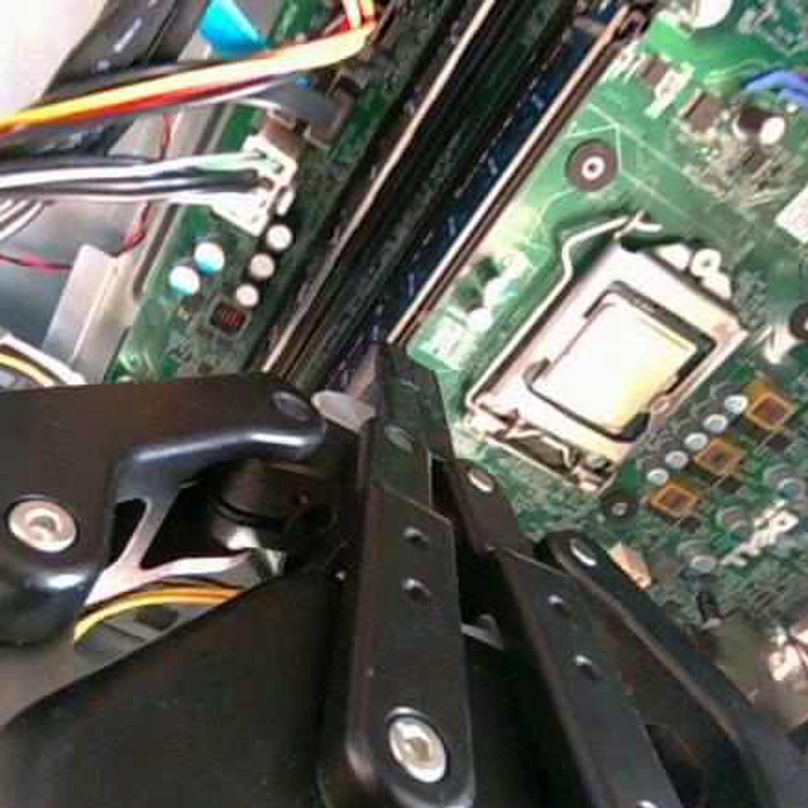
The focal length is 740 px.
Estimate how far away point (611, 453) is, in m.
0.213
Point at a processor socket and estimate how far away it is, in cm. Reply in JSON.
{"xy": [612, 350], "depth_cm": 19.5}
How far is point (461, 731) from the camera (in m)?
0.069
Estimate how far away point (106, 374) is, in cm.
21.9
